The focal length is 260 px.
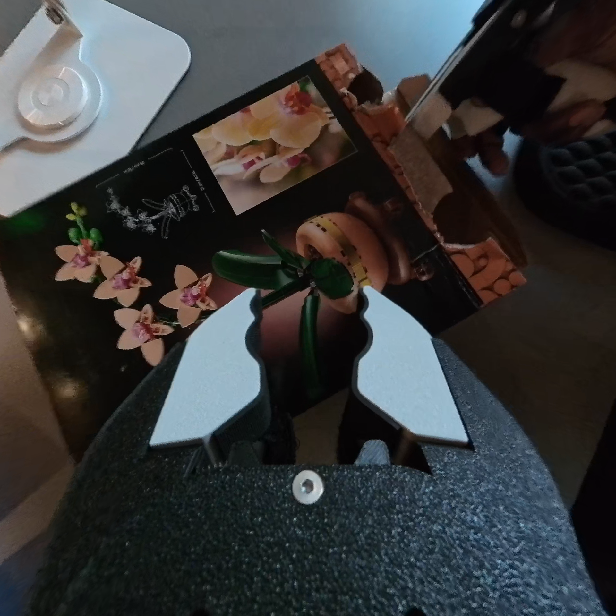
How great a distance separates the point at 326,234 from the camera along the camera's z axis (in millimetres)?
148

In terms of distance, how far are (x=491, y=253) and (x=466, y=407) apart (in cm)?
11.1

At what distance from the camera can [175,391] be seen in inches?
2.90

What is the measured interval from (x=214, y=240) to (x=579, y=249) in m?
0.27

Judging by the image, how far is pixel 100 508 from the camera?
0.05m

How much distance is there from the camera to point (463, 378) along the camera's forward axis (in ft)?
0.25

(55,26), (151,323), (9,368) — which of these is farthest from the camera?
(55,26)

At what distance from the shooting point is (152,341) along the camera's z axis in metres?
0.14

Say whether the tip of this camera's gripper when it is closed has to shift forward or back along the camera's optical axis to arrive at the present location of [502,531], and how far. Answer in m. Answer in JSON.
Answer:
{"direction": "back", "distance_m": 0.100}

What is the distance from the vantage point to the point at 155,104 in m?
0.23

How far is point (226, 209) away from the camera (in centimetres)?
15.3

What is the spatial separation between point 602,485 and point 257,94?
352mm

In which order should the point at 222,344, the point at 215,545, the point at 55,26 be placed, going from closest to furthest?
the point at 215,545 < the point at 222,344 < the point at 55,26

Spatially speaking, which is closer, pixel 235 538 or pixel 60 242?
pixel 235 538

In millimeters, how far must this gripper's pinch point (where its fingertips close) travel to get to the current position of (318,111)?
115

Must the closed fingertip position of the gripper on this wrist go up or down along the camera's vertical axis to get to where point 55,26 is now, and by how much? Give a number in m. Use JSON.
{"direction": "up", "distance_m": 0.259}

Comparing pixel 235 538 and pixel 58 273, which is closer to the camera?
pixel 235 538

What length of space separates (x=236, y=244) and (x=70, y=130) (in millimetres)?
220

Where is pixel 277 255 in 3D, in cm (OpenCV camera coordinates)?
(-1.8, -3.0, 14.7)

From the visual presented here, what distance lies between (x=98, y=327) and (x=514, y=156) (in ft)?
1.07

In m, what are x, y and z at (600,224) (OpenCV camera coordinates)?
(0.213, -0.061, 0.188)

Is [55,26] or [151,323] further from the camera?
[55,26]

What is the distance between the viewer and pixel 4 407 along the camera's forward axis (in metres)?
0.20

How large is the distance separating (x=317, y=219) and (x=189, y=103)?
0.19 metres

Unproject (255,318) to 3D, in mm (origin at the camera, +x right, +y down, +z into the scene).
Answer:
(-21, 4, 103)

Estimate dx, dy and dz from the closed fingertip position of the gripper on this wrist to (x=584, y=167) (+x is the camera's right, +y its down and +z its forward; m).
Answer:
(0.203, -0.094, 0.046)

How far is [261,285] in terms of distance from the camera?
0.14 metres
